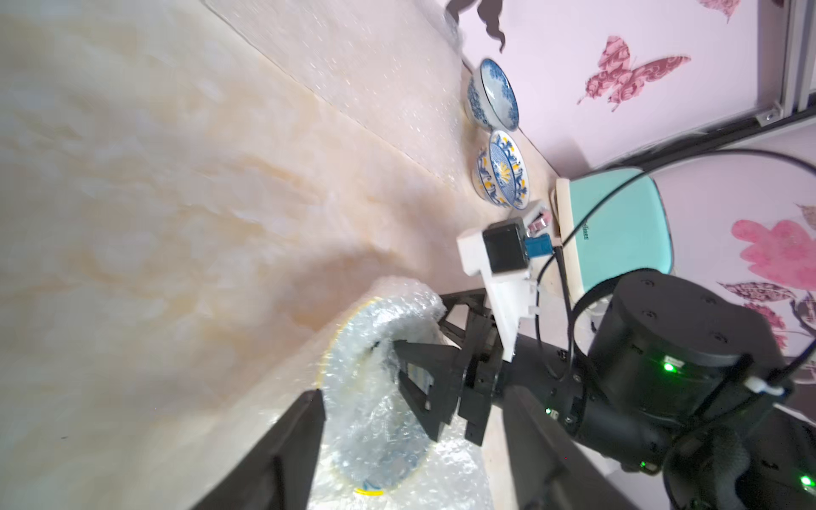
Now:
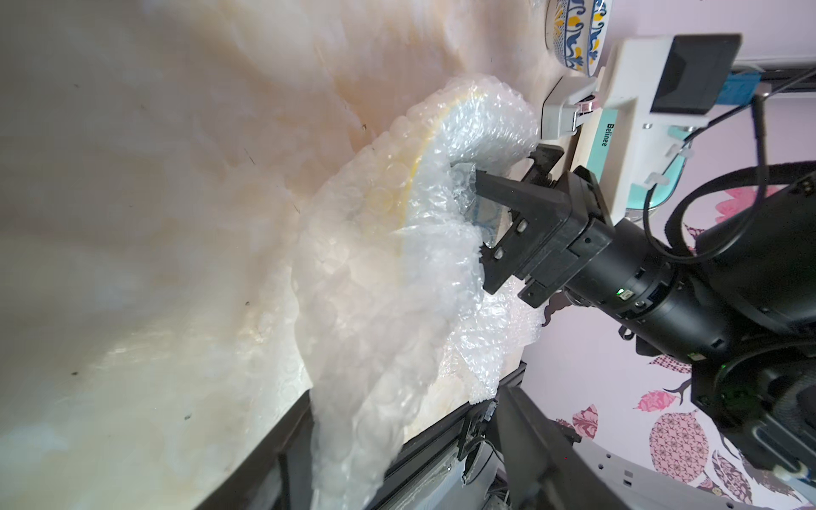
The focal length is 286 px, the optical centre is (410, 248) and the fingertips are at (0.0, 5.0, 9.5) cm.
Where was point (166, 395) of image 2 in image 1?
out of view
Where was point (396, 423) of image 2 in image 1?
out of view
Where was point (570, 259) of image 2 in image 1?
[479, 398]
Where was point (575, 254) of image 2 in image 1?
[480, 393]
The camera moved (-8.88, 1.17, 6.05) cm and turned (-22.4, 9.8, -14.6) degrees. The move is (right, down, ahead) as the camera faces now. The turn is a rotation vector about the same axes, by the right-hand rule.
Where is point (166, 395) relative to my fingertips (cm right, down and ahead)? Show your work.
Same point in image 1: out of view, so can't triangulate
Depth by eye ≈ 10.8 cm
Right of the camera ≈ -9.3 cm
Down from the camera ≈ 5.2 cm
Offset = (right, down, depth) - fingertips = (-9.3, 5.2, 10.8) - (0.0, 5.0, 9.5) = (-9.3, 0.2, 1.3) cm
Is that point where the fingertips would close? no
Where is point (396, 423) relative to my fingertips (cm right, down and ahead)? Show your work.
Same point in image 1: out of view, so can't triangulate
Depth by eye ≈ 8.0 cm
Right of the camera ≈ -0.4 cm
Down from the camera ≈ 4.6 cm
Offset = (right, down, depth) - fingertips = (-0.4, 4.6, 8.0) - (0.0, 5.0, 9.5) = (-0.4, -0.4, -1.5) cm
Is that point where the fingertips would close? maybe
